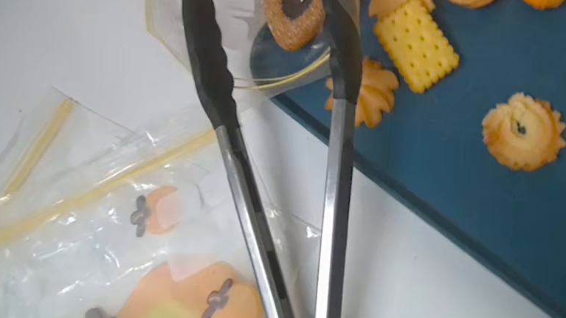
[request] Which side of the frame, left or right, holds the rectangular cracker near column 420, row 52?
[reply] right
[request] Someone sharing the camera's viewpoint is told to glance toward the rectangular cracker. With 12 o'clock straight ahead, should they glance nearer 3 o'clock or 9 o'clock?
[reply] 3 o'clock
